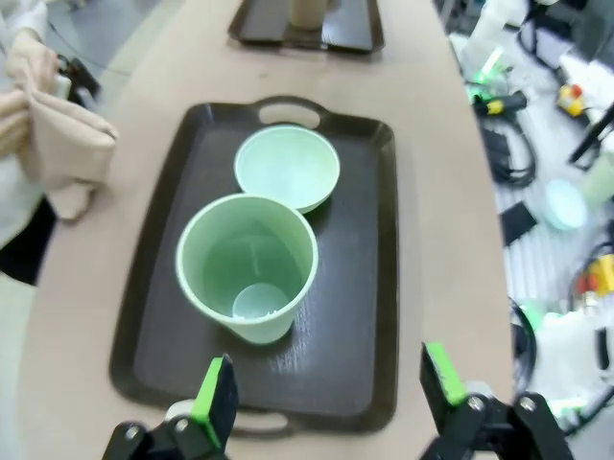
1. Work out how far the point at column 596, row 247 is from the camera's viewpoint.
56.7 centimeters
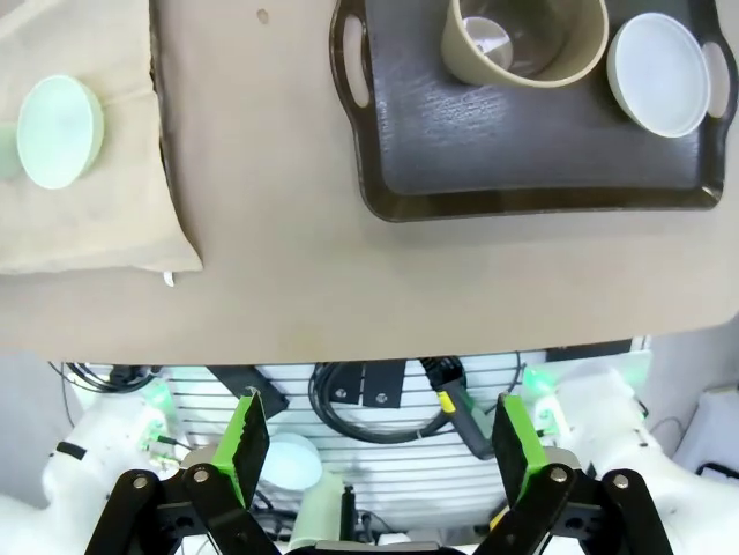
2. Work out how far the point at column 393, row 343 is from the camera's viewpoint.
44.0 centimeters
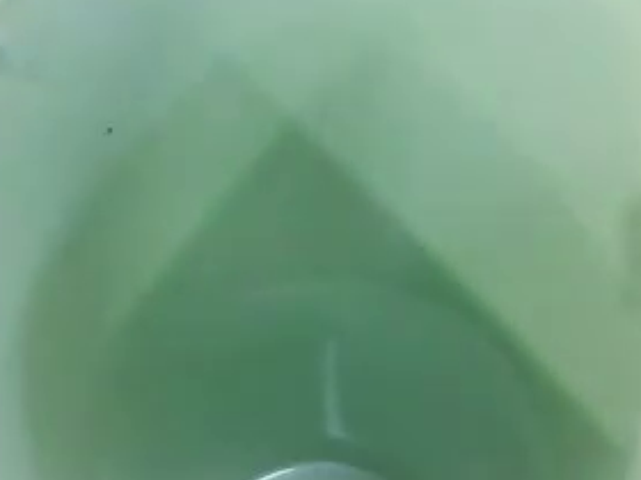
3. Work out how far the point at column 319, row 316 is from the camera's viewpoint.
14.9 centimeters
